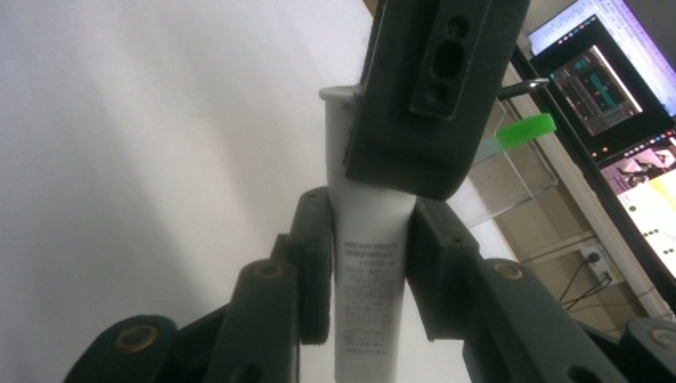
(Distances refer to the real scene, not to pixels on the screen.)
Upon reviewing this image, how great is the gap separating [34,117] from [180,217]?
0.06 metres

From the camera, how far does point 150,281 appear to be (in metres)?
0.12

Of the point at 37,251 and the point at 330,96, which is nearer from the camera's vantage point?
the point at 330,96

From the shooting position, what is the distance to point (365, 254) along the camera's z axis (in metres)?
0.08

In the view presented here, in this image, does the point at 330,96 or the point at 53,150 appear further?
the point at 53,150

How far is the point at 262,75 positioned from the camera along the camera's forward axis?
0.23 m

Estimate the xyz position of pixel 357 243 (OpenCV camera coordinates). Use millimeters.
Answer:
(5, 12, 82)

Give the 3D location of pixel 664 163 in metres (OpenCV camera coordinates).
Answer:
(1.232, -0.105, 1.299)

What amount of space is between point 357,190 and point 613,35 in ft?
5.71

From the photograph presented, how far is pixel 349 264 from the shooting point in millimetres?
84

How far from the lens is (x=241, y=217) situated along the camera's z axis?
165 mm

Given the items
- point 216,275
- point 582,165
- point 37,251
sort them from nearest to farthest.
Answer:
point 37,251, point 216,275, point 582,165

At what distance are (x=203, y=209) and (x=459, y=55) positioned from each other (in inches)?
5.20

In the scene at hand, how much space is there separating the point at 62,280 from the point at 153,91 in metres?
0.09

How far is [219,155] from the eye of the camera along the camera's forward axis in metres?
0.17

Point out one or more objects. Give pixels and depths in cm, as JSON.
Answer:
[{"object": "white tube", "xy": [367, 264], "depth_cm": 8.2}]

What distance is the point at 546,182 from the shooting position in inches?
11.55

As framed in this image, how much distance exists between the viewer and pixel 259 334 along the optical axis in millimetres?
51
